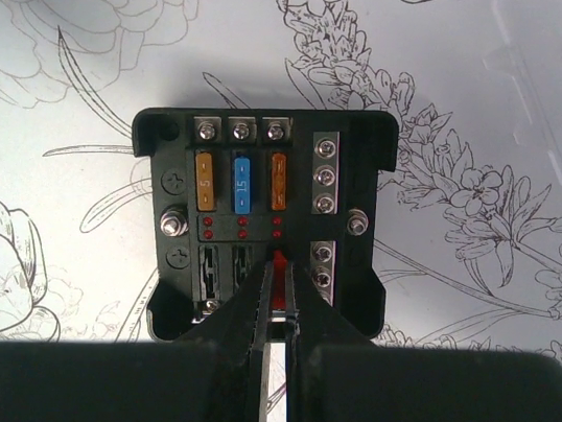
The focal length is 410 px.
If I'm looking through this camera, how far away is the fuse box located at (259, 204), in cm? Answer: Around 14.7 cm.
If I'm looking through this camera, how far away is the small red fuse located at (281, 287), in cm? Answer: Around 11.2 cm.
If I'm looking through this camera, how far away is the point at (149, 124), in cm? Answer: Around 14.1 cm.
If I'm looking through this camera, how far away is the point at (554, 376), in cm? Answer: Around 3.3 cm.
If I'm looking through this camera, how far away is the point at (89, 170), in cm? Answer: Around 16.7 cm.
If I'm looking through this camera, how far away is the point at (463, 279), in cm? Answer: Around 18.8 cm.
